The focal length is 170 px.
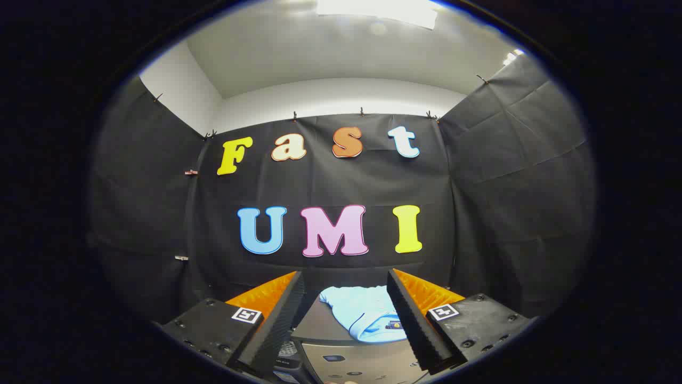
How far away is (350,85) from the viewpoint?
6.485 ft

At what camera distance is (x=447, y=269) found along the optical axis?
822 millimetres

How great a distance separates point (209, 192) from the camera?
0.964m

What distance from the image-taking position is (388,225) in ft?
2.983

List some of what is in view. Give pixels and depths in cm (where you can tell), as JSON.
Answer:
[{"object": "bright light", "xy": [378, 10]}, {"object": "washing machine", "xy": [351, 365]}, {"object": "light blue garment", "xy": [367, 314], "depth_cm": 33.3}]

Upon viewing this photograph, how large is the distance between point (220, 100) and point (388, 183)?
2976 millimetres

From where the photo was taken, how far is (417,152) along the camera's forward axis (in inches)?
40.79

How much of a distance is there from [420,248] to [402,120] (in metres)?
1.024

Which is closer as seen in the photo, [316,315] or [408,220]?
[316,315]

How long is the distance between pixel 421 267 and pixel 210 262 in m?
1.303

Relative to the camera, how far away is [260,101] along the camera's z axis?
1.863 meters

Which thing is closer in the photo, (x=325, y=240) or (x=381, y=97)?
(x=325, y=240)

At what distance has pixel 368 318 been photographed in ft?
1.035

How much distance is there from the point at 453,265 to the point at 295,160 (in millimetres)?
1214

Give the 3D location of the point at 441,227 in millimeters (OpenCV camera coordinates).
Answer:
(548, 186, 893)

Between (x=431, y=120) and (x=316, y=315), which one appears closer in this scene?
(x=316, y=315)

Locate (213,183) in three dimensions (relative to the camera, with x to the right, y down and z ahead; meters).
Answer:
(-0.950, -0.129, 0.985)

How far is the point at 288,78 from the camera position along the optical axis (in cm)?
191.6
